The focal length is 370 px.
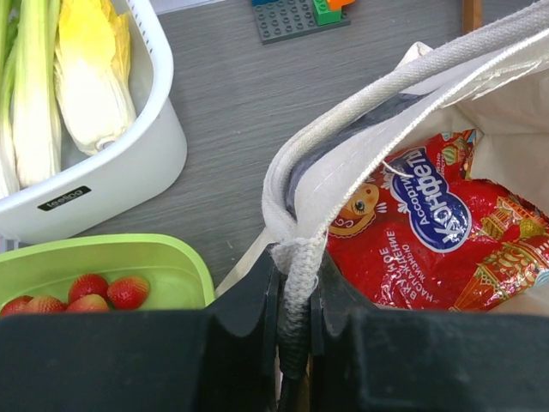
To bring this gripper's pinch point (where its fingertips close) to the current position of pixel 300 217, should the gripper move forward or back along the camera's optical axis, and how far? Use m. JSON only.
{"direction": "back", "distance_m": 0.035}

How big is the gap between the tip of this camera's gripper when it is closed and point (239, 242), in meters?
0.280

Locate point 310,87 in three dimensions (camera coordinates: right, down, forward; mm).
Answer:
(48, -156, 486)

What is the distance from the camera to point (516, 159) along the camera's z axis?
35.5cm

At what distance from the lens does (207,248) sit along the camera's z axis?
1.399 feet

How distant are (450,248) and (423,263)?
1.13 inches

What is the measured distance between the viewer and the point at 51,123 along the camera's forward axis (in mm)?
431

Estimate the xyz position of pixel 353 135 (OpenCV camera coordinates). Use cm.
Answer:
(2.8, -2.5, 13.0)

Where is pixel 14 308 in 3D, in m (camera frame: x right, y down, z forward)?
(-0.253, 0.100, 0.376)

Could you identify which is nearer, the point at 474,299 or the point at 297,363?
the point at 297,363

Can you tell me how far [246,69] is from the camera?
50.7 centimetres

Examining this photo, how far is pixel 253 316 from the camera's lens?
7.7cm

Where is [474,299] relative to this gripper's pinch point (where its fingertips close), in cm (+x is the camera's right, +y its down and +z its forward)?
(16.4, 6.2, 15.5)

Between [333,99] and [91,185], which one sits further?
[333,99]

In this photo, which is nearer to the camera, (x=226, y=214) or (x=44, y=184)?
(x=44, y=184)

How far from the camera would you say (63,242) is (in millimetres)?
365

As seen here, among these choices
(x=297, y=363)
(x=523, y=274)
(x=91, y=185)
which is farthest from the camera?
(x=91, y=185)

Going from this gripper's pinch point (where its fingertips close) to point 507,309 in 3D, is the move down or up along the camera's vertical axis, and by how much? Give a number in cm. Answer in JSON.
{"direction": "down", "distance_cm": 6.9}

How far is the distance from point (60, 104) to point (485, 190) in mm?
466

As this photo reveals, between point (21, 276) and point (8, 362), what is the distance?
1.382 ft

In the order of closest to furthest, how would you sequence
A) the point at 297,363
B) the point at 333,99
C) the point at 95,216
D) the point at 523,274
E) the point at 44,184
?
the point at 297,363 → the point at 523,274 → the point at 44,184 → the point at 95,216 → the point at 333,99

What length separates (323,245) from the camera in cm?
10.3

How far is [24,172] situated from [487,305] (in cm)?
48.5

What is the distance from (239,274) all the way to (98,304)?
0.135 meters

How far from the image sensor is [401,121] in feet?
0.373

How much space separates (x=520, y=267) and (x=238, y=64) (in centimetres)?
41.3

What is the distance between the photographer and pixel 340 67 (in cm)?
49.3
